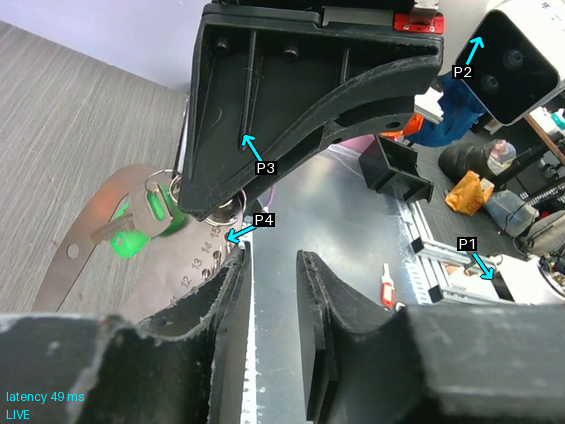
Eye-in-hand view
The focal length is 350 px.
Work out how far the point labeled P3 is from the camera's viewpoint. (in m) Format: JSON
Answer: {"estimate_m": 0.144}
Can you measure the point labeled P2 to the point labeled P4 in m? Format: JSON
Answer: {"estimate_m": 0.139}
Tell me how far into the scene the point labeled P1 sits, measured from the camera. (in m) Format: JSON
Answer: {"estimate_m": 0.821}
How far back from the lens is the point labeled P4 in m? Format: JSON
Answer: {"estimate_m": 0.155}
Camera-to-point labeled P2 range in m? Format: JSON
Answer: {"estimate_m": 0.148}
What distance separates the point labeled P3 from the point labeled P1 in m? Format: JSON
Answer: {"estimate_m": 0.870}
